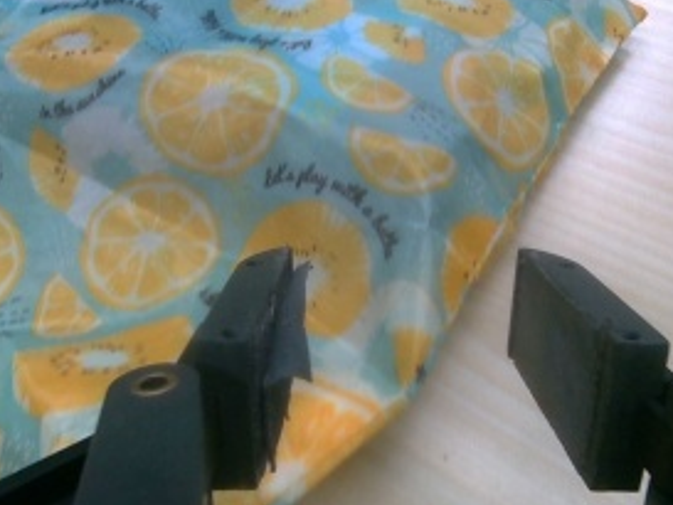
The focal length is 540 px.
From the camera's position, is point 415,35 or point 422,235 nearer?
point 422,235

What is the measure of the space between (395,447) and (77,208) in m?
0.14

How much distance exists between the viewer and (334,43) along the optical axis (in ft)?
0.63

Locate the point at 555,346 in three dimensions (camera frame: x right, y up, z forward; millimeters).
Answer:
(36, -15, 85)

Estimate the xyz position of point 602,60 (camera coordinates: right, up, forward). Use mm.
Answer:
(118, 85, 232)

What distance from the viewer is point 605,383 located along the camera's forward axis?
0.07 m

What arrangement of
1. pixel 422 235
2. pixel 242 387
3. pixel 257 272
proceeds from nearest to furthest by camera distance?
1. pixel 242 387
2. pixel 257 272
3. pixel 422 235

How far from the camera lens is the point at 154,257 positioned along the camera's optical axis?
0.589ft

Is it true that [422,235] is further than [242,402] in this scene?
Yes

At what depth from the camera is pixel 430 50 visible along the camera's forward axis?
0.19 m

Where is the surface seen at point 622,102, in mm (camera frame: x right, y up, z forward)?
(130, 68, 238)

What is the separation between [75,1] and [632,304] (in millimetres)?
243

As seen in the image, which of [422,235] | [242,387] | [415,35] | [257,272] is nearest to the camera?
[242,387]

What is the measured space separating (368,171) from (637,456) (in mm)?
114

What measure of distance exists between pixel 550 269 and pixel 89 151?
0.16m

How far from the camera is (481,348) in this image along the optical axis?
0.584ft

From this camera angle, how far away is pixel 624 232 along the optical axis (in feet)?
0.65

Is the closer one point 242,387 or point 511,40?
point 242,387

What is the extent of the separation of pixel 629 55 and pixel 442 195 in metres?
0.16

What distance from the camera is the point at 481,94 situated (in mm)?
188

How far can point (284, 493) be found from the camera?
0.11 metres

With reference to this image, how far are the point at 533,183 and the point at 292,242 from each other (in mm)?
108

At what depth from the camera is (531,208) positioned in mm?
209
